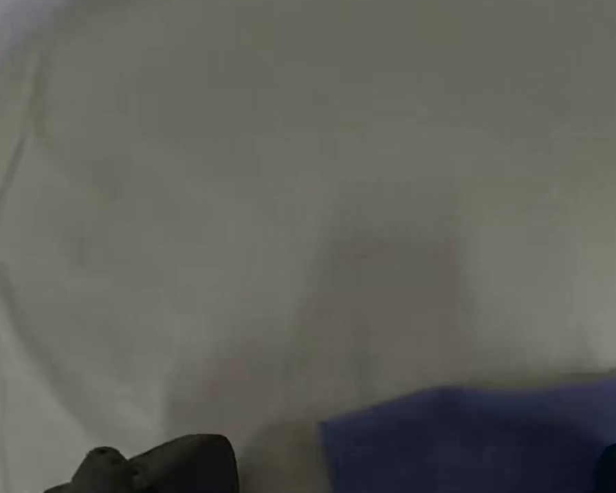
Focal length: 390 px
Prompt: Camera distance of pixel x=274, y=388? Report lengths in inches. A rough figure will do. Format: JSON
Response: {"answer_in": 4}

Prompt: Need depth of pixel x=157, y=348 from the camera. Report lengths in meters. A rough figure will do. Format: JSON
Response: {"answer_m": 0.12}

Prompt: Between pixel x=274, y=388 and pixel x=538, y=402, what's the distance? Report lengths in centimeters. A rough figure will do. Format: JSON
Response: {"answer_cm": 7}

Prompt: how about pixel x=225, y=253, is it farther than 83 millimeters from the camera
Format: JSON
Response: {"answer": true}

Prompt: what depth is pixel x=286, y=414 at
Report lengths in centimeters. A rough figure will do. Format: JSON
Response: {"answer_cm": 10}

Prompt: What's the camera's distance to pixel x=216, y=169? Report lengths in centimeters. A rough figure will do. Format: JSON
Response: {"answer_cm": 16}

